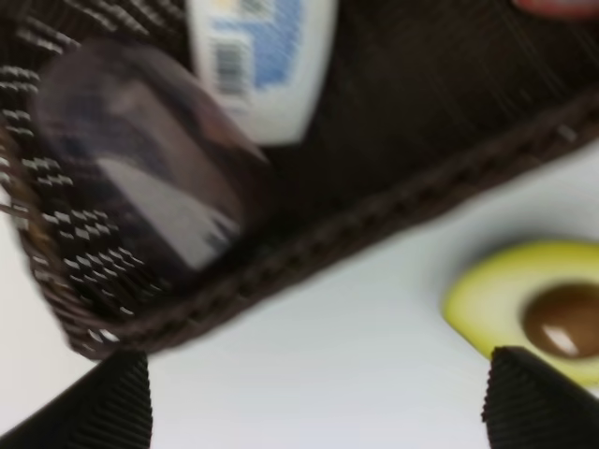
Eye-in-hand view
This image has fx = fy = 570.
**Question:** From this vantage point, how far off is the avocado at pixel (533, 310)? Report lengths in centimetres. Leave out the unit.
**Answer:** 23.0

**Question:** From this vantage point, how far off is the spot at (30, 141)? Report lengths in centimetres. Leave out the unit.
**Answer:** 24.6

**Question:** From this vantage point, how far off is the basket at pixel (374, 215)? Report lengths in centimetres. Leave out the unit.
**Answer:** 18.8

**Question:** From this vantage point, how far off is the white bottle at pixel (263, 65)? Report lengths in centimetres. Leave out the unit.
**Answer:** 24.6

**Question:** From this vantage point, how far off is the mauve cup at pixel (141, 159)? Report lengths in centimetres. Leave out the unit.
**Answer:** 22.9

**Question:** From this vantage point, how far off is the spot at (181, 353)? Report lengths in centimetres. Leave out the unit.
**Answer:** 31.1

